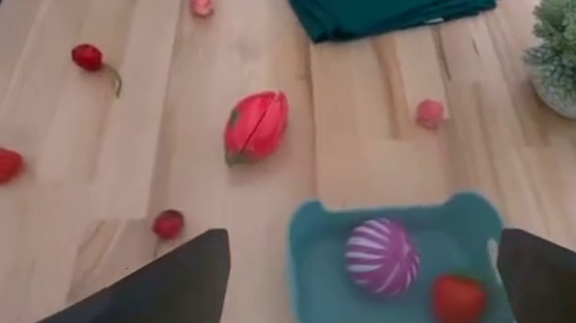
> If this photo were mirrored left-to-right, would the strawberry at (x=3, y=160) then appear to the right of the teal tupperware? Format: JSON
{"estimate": "yes"}
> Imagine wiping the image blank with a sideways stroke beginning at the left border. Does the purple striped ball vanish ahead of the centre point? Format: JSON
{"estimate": "no"}
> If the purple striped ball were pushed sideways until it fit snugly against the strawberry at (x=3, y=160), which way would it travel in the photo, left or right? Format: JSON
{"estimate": "left"}
